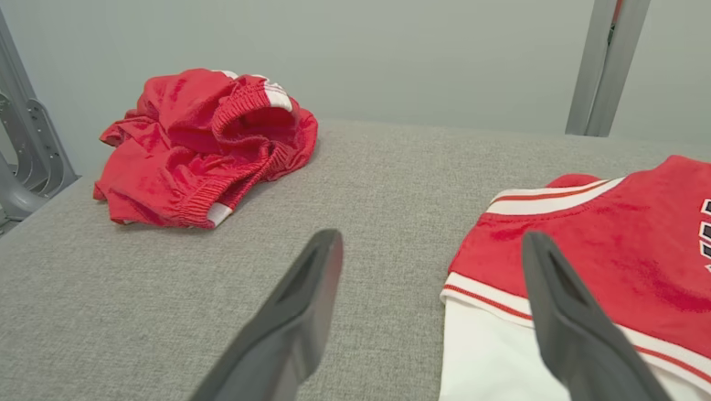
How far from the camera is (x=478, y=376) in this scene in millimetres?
193

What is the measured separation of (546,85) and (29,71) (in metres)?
0.896

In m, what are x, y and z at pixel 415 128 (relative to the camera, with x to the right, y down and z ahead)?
(0.060, -0.072, 0.443)

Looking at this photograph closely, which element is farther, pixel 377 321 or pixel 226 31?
pixel 226 31

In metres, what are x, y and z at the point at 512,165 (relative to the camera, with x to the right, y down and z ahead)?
(0.131, -0.030, 0.360)

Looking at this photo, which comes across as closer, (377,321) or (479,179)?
(377,321)

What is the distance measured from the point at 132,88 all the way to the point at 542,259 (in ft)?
2.909

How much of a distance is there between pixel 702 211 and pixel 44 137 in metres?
1.047

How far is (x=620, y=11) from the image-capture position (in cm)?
60.0

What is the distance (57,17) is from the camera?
79.8 centimetres

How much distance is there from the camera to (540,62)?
660mm

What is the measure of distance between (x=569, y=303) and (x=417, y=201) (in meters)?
0.242

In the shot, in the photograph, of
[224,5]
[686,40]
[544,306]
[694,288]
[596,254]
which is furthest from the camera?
[224,5]

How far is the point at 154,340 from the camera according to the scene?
0.238m

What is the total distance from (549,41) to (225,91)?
20.15 inches

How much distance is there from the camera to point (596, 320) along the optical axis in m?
0.072

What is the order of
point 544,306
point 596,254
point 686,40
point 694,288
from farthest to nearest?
point 686,40 → point 596,254 → point 694,288 → point 544,306

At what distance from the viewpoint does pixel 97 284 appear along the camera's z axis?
276 mm

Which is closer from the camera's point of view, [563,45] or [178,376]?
[178,376]

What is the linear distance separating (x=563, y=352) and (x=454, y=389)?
13.1 centimetres

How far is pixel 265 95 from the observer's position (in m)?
0.330

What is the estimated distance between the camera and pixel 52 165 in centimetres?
93.8

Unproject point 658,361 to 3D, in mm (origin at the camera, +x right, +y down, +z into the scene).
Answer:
(137, 73, 182)
